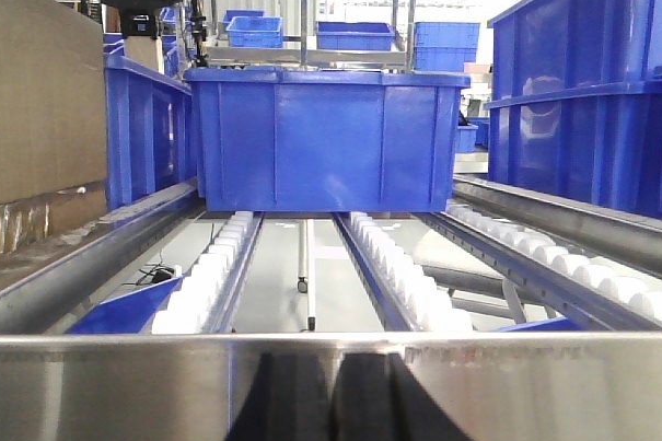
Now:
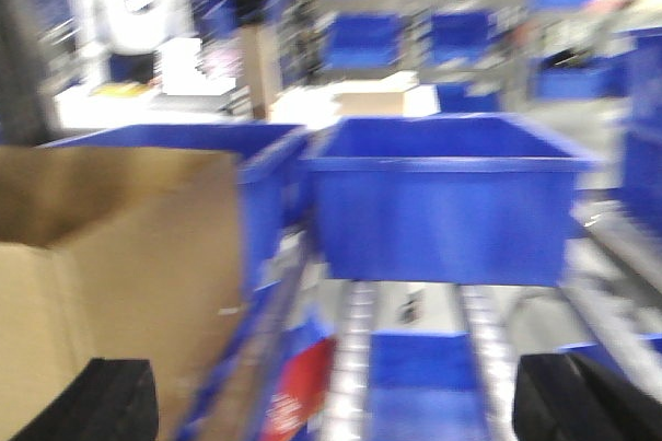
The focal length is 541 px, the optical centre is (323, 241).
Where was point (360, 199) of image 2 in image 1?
[241, 116]
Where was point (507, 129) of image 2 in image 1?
hidden
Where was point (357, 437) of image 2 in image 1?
[225, 282]
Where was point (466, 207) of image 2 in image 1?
[350, 126]
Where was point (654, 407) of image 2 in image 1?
on the gripper
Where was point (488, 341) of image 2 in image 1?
[373, 232]
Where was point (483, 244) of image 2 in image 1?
[368, 168]
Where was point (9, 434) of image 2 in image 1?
out of view
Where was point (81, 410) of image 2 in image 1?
on the gripper
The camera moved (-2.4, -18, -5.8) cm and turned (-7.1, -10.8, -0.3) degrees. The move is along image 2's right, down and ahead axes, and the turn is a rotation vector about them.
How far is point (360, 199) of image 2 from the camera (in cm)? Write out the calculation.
In image 1: (241, 116)
Lens distortion: small
Corrected for the turn = (241, 116) rotated by (7.1, 10.8, 0.3) degrees = (343, 44)
Parallax in y = 44 - 199 = -155 px
Pixels from centre = 44 - 241 = -197 px
Depth = (focal length × move down - pixels from centre × move ahead) / parallax = (541 × (-18) - (-197) × (-5.8)) / (-155) = (-9738 - 1142.6) / (-155) = -10880.6 / (-155) = 70.2 cm
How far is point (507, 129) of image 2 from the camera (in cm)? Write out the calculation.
In image 1: hidden, so can't triangulate
Estimated depth ≈ 95.2 cm
